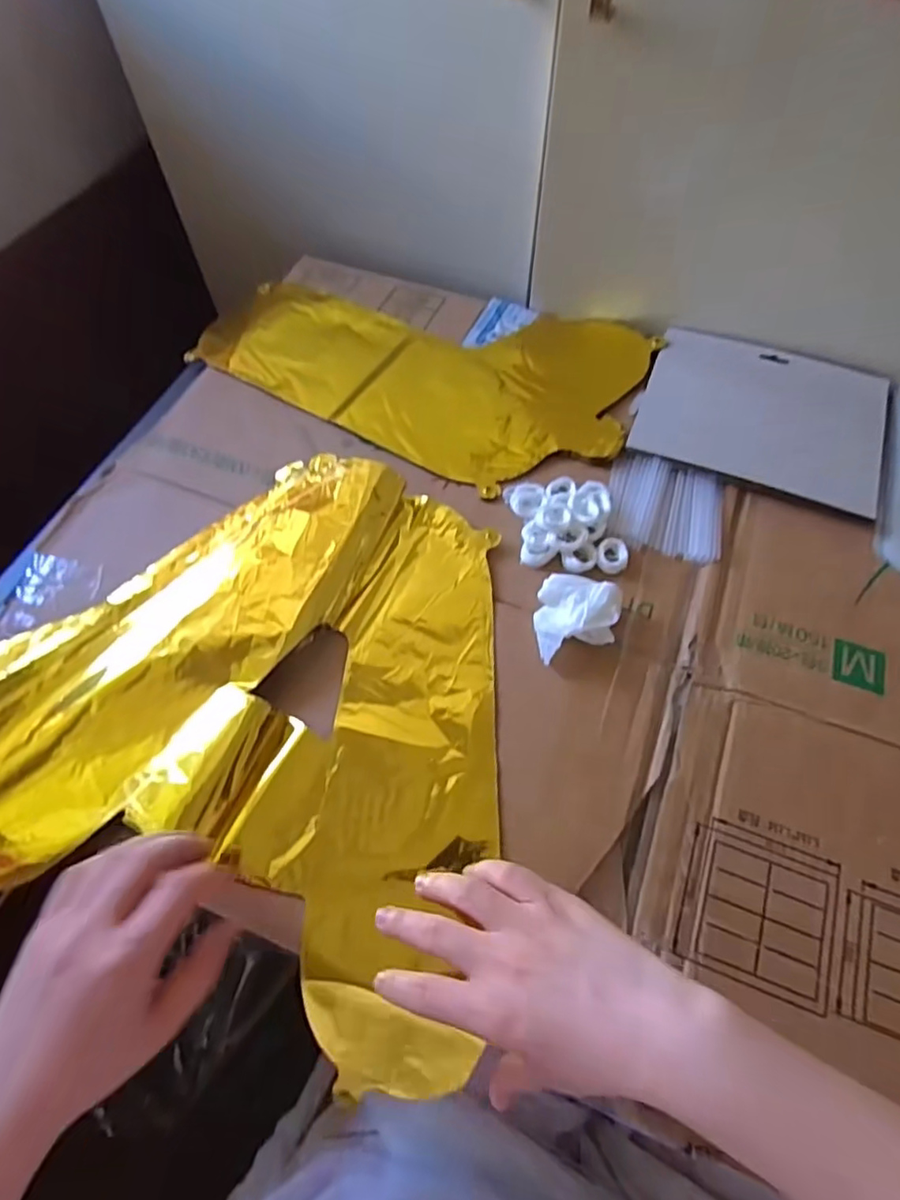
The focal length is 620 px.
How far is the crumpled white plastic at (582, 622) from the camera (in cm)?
42.1
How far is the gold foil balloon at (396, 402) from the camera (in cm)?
57.7
